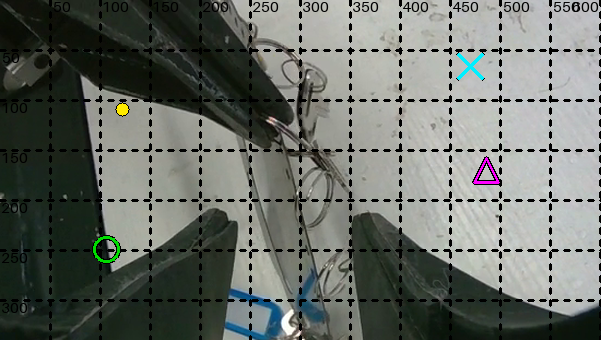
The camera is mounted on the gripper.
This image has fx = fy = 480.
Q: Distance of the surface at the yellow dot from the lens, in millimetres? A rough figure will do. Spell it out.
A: three hundred fifty-four millimetres
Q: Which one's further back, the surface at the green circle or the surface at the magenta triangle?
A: the surface at the green circle
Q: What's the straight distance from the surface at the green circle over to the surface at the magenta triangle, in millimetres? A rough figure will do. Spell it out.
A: two hundred forty-four millimetres
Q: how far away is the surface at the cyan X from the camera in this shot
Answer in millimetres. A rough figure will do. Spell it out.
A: two hundred eighty-two millimetres
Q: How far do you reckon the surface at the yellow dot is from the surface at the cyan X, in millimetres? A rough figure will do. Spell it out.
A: two hundred forty-six millimetres
